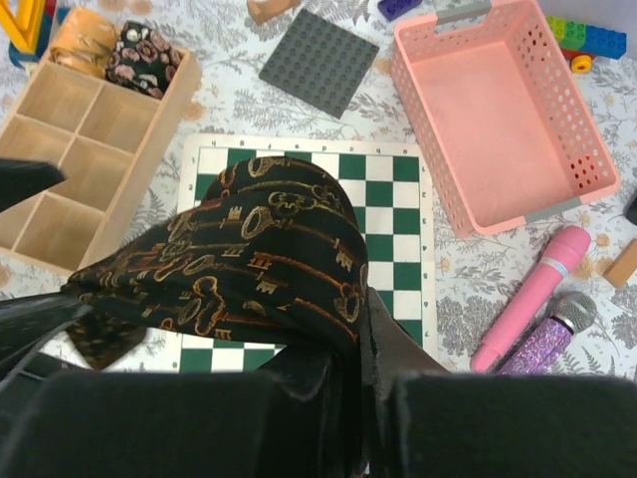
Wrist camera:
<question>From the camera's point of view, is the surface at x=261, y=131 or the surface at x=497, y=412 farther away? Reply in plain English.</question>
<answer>Probably the surface at x=261, y=131.</answer>
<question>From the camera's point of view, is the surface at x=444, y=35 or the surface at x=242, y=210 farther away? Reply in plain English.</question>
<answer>Probably the surface at x=444, y=35.</answer>
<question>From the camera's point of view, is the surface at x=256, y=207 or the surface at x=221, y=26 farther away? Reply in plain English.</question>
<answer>Probably the surface at x=221, y=26.</answer>
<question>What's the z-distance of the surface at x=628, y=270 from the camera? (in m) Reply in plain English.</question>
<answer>The surface at x=628, y=270 sits about 0.552 metres away.</answer>
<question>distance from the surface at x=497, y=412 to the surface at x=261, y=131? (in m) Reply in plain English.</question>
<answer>Straight line: 0.593 metres.</answer>
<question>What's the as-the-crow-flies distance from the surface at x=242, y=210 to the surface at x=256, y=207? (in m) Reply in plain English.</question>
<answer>roughly 0.004 metres</answer>
